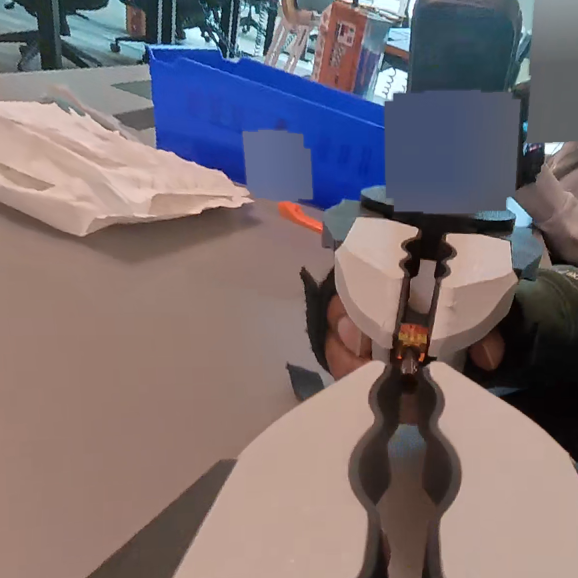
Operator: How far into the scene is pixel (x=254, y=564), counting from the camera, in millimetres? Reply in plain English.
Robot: From the viewpoint of this photo, pixel (x=254, y=564) is 71 mm away.
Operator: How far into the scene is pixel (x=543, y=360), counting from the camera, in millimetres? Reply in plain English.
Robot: From the viewpoint of this photo, pixel (x=543, y=360) is 311 mm away.
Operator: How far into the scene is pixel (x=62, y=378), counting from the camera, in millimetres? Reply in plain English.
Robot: From the viewpoint of this photo, pixel (x=62, y=378) is 314 mm away.
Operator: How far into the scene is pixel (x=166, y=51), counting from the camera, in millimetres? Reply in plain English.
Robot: From the viewpoint of this photo, pixel (x=166, y=51) is 684 mm away.
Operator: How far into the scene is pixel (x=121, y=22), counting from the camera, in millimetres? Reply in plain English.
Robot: From the viewpoint of this photo, pixel (x=121, y=22) is 5607 mm away.
